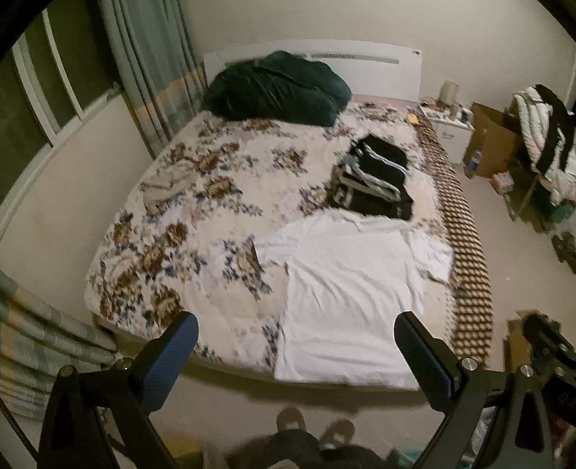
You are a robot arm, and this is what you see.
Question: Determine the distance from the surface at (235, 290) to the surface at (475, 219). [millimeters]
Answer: 1489 millimeters

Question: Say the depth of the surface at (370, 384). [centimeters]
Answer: 40.4 centimeters

